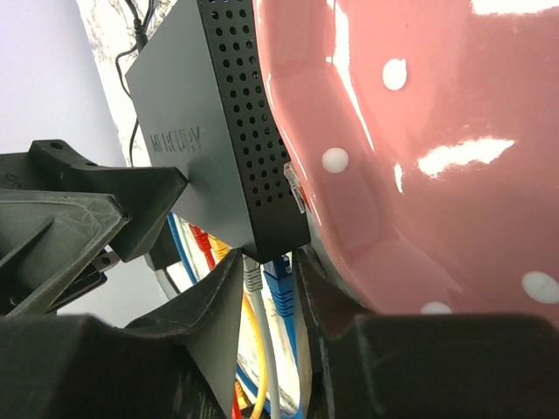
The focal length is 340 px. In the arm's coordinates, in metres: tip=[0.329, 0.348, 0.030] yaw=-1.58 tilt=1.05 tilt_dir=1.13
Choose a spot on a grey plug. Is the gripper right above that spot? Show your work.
Grey plug: pixel (252, 278)
Going straight down, the gripper lands at: (267, 256)
Gap right in the picture ≈ -0.005 m
Gap up in the picture ≈ -0.013 m
Picture right, in the arm's axes = (cos(yaw), sin(yaw)) = (cos(-1.58), sin(-1.58)) = (-0.009, -1.000)
Picture up, in the arm's axes = (-sin(yaw), cos(yaw)) = (1.000, -0.009)
Move = gap right × picture right + gap up × picture up = -0.005 × (-0.009, -1.000) + (-0.013) × (1.000, -0.009) = (-0.013, 0.005) m
Goal = tip + move = (0.329, 0.348) + (-0.013, 0.005) = (0.316, 0.353) m
Length of the move = √((-0.013)² + 0.005²) = 0.014 m
Lined up (within 0.02 m)? 0.014 < 0.02, so yes
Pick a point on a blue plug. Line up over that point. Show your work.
Blue plug: pixel (279, 284)
Going straight down, the gripper lands at: (267, 256)
Gap right in the picture ≈ 0.009 m
Gap up in the picture ≈ -0.009 m
Picture right, in the arm's axes = (cos(yaw), sin(yaw)) = (cos(-1.58), sin(-1.58)) = (-0.009, -1.000)
Picture up, in the arm's axes = (-sin(yaw), cos(yaw)) = (1.000, -0.009)
Move = gap right × picture right + gap up × picture up = 0.009 × (-0.009, -1.000) + (-0.009) × (1.000, -0.009) = (-0.009, -0.009) m
Goal = tip + move = (0.329, 0.348) + (-0.009, -0.009) = (0.320, 0.339) m
Length of the move = √((-0.009)² + (-0.009)²) = 0.013 m
Already lined up (within 0.02 m)? 0.013 < 0.02, so yes
